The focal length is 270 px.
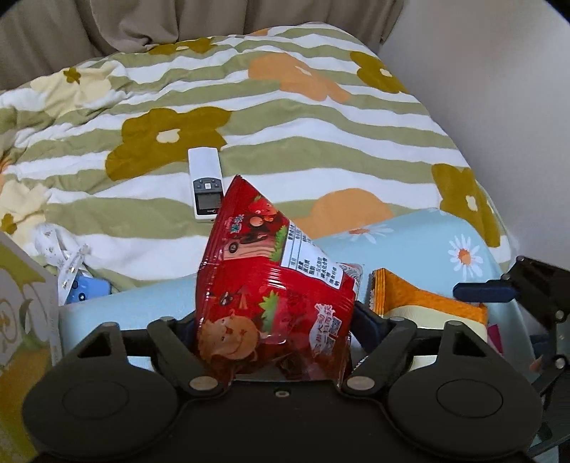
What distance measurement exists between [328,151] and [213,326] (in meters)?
0.442

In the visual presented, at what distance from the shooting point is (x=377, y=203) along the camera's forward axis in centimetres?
44.3

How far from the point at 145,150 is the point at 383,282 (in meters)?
0.487

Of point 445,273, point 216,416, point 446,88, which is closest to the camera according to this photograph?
point 216,416

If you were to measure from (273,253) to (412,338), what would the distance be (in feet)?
0.218

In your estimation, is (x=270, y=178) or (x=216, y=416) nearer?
(x=216, y=416)

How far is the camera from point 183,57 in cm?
61.6

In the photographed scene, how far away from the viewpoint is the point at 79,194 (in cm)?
37.2

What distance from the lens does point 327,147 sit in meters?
0.474

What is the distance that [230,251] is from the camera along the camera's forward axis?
11.7 cm

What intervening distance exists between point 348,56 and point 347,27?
40.4 cm

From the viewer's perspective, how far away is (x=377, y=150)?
54.6 centimetres

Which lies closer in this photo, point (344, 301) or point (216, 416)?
point (216, 416)

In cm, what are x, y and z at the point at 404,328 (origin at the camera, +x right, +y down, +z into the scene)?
(4.7, 3.2, 9.2)

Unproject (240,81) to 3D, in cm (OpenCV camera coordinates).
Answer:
(-10.6, -42.0, 57.3)

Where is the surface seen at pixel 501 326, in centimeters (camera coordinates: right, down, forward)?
(23.7, 8.7, 20.4)

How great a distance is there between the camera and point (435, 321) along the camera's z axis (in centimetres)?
14.1

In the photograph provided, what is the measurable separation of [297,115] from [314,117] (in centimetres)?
3.6

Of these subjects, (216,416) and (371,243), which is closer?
(216,416)

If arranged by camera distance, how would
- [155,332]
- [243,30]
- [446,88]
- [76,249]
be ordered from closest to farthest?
[155,332] → [76,249] → [446,88] → [243,30]

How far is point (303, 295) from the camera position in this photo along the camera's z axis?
110 mm

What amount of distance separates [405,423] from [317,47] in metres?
1.002

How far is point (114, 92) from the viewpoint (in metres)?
0.512
